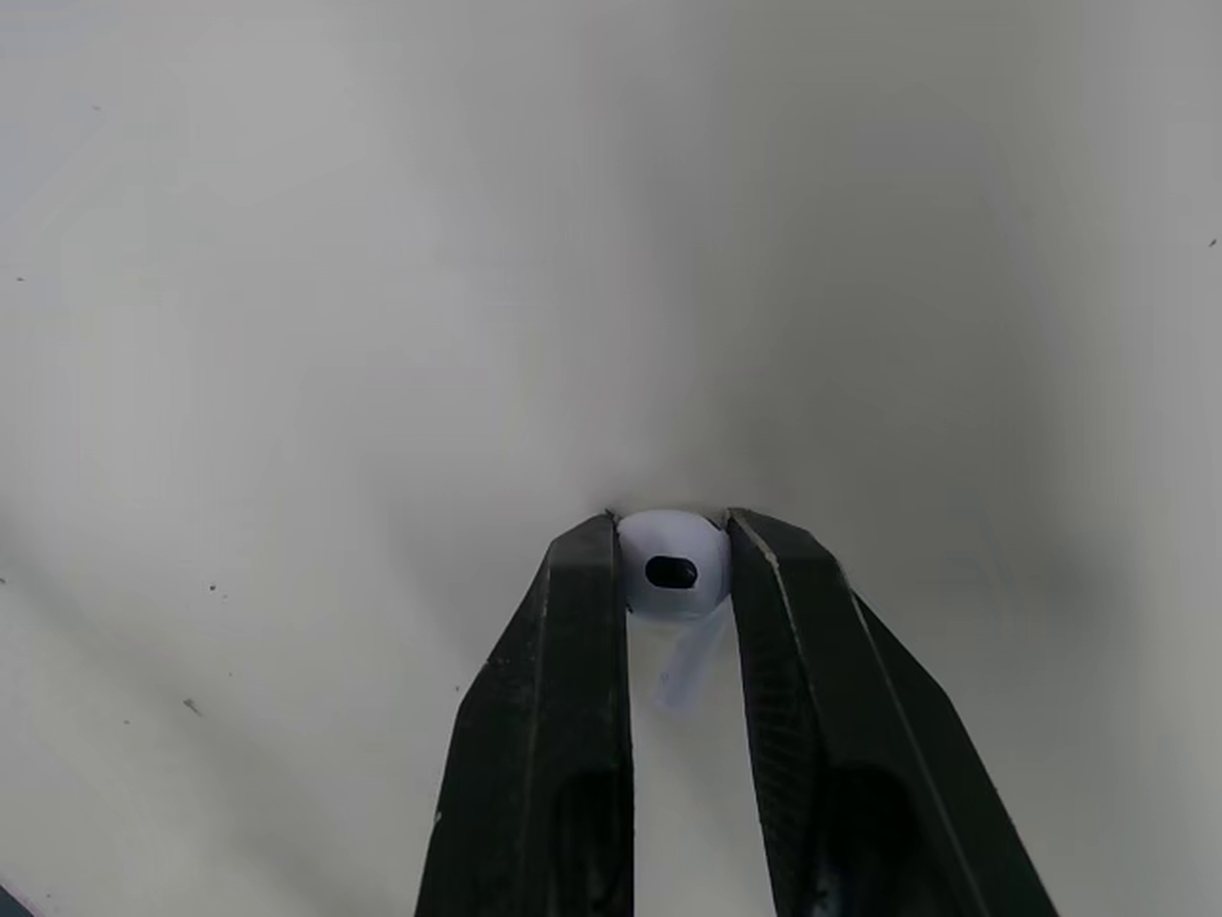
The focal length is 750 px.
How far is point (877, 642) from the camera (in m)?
0.070
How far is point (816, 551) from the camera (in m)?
0.080
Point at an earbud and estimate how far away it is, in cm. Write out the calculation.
Pixel: (676, 554)
Edges: (674, 511), (674, 619)
Span in the image = 619 - 511 = 108 px
Physical span ≈ 1.4 cm
Distance from the camera = focal length × physical span / span in the image = 750 × 1.4 / 108 = 9.7 cm
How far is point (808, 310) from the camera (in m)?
0.089
